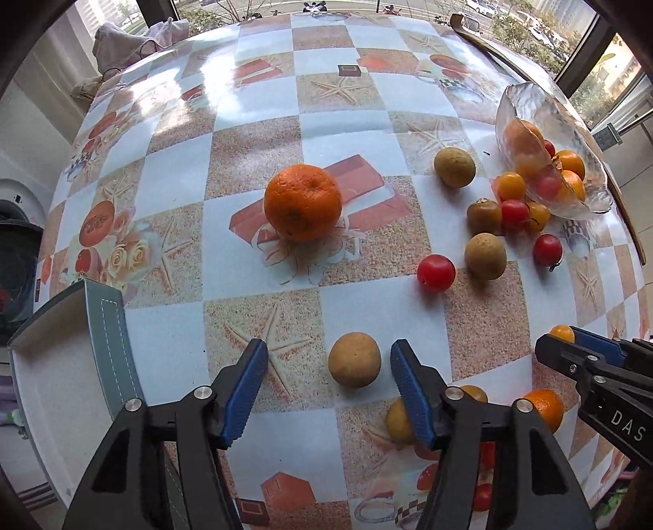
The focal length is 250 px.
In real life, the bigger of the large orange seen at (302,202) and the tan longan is the large orange.
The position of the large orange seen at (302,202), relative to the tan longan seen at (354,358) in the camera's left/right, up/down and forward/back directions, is 0.9 inches to the left, 2.6 inches up and 0.1 inches forward.
